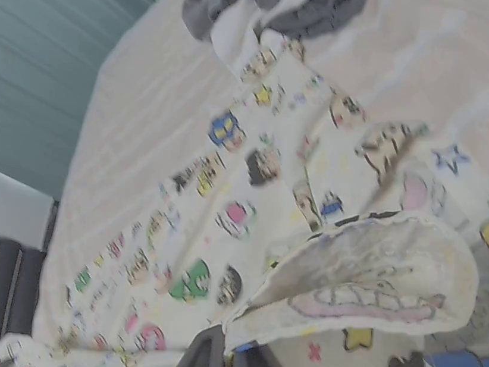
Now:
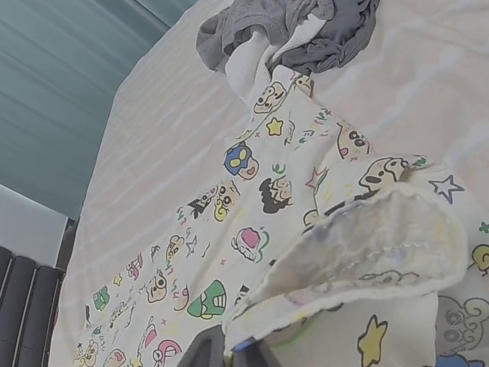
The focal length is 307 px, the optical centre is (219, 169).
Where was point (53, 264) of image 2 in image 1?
[39, 246]
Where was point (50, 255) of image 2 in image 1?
[36, 237]
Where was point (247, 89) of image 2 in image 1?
[234, 57]
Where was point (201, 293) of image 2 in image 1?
[183, 273]
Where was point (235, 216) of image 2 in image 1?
[220, 190]
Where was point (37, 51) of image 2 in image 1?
[19, 27]
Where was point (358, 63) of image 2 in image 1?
[352, 28]
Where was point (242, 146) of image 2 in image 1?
[228, 116]
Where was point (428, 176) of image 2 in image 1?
[430, 145]
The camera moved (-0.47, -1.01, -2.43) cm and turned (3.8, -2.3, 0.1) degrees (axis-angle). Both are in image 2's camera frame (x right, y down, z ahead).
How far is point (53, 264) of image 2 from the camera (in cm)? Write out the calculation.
In image 1: (39, 246)
Lens distortion: too large to triangulate
Depth: about 197.8 cm
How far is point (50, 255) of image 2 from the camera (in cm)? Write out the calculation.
In image 1: (36, 237)
Lens distortion: too large to triangulate
Depth: about 201.0 cm
